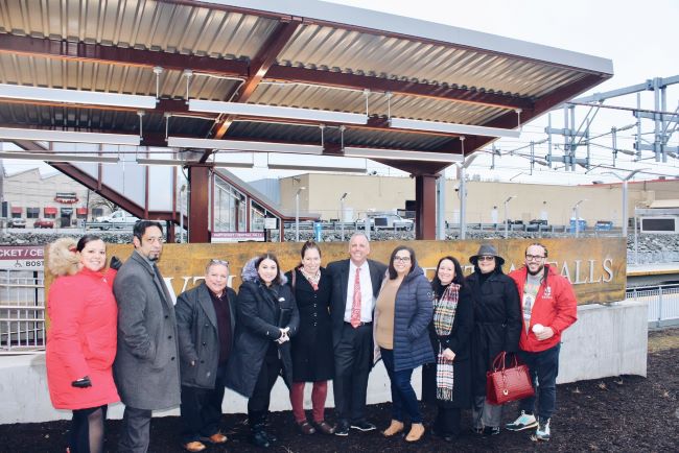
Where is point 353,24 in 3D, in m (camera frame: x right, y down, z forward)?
(0.16, -2.26, 5.90)

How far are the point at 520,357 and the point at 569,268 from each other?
2.69 meters

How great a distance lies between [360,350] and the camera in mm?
4496

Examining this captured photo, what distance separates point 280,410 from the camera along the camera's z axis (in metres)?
5.23

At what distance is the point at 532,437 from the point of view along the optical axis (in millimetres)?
4625

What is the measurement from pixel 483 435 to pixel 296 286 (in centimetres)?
212

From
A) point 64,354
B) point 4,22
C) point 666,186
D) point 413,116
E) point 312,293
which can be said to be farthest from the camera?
point 666,186

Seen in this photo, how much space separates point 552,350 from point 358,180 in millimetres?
37287

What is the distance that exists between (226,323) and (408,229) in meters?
22.0

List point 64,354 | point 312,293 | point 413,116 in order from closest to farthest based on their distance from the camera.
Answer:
point 64,354
point 312,293
point 413,116

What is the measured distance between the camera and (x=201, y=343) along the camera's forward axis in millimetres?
3971

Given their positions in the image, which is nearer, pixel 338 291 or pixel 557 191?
pixel 338 291

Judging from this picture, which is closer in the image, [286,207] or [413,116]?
[413,116]

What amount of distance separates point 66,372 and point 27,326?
224 centimetres

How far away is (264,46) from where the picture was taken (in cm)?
644

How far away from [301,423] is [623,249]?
531cm

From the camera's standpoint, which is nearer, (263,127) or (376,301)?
(376,301)

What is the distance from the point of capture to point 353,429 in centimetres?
466

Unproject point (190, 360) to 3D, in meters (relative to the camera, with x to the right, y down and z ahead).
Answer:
(-1.09, 0.99, 3.88)

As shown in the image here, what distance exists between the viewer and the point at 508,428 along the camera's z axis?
477 cm

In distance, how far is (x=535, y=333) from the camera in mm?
4473

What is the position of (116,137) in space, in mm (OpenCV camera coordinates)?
(-3272, -1311, 7754)

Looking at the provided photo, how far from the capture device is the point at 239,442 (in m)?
4.39
